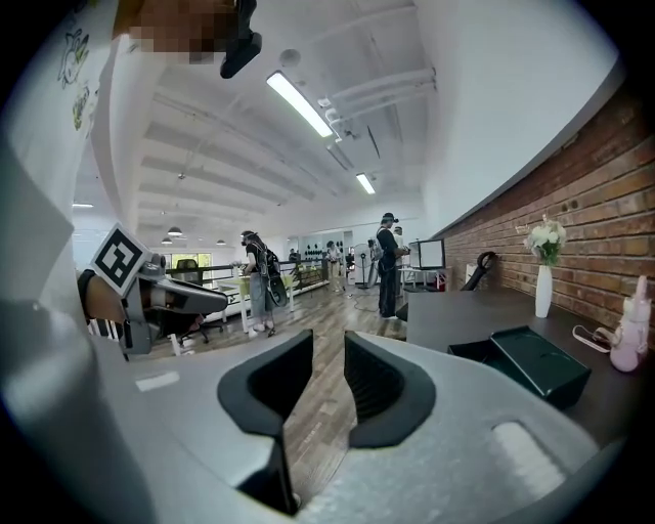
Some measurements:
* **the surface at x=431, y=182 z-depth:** 246 centimetres
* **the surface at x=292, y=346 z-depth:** 8 centimetres
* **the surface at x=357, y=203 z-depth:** 479 centimetres
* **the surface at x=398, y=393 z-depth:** 5 centimetres
